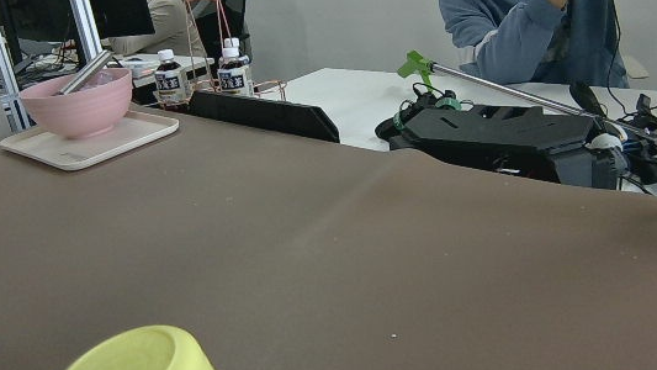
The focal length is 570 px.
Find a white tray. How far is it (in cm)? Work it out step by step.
Position in the image: (137, 130)
Endpoints: (20, 154), (176, 128)
Apparent size = sqrt((176 - 20)**2 + (154 - 128)**2) = 158 px
Real size ~ 26.6 cm
Distance from the camera = focal length * real size / apparent size = 570 * 26.6 / 158 = 96.0 cm
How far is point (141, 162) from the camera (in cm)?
88.6
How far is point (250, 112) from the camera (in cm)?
98.9
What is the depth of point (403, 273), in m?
0.514
